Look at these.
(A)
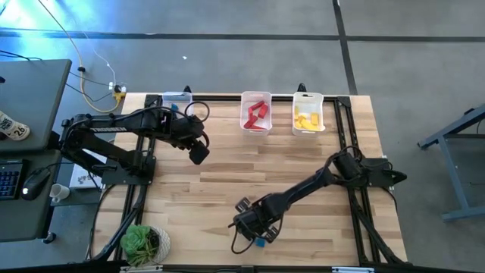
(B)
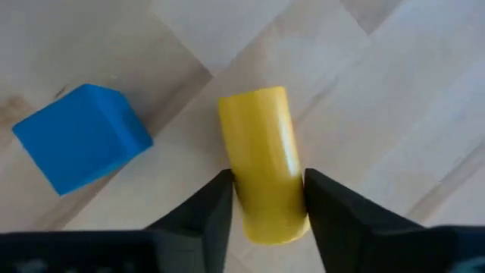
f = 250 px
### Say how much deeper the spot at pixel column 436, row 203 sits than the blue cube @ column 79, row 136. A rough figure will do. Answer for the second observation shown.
5 cm.

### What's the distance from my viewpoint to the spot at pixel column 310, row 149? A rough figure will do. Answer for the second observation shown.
12 cm.

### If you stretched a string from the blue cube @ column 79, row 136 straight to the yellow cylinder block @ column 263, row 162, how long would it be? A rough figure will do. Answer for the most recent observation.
7 cm.

